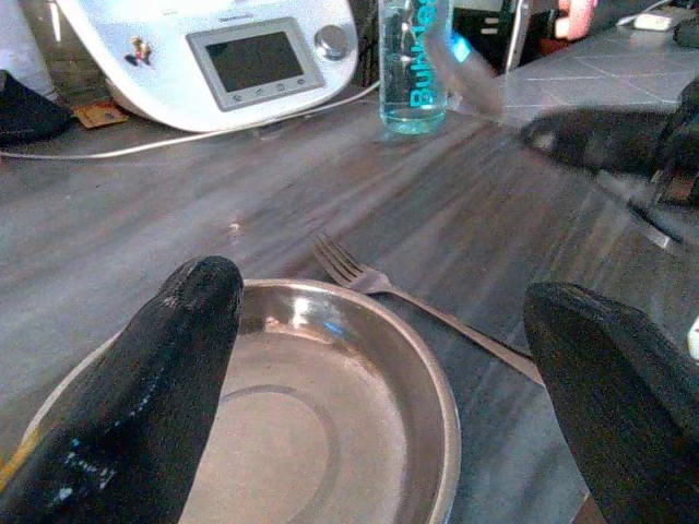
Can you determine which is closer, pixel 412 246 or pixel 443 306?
pixel 443 306

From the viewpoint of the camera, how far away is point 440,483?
14.6 centimetres

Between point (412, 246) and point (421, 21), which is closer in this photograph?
point (412, 246)

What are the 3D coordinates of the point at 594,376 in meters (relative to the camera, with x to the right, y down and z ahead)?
(0.042, 0.020, 0.075)

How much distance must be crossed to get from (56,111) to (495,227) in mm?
476

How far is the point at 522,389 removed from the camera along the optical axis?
201 millimetres

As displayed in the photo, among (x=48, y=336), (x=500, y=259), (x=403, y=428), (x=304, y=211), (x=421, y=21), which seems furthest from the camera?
(x=421, y=21)

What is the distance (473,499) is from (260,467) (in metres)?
0.08

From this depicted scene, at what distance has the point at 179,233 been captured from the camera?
1.027 feet

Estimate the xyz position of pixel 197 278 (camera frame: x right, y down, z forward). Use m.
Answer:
(-0.030, 0.004, 0.085)

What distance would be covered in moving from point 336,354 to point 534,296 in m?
0.13

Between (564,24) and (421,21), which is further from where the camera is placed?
(564,24)

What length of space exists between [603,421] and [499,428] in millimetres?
125

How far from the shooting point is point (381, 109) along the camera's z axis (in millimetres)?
451

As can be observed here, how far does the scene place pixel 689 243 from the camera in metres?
0.28

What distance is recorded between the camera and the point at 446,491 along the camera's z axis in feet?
0.47

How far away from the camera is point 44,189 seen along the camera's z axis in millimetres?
372

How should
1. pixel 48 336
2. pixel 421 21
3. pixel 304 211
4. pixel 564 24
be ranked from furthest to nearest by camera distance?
pixel 564 24 > pixel 421 21 > pixel 304 211 > pixel 48 336

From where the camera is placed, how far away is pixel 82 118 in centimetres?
48.8

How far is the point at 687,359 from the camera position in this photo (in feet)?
0.22

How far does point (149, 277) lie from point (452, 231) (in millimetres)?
201

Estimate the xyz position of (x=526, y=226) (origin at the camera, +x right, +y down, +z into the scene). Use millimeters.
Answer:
(122, -24, 305)

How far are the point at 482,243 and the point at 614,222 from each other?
9.9cm
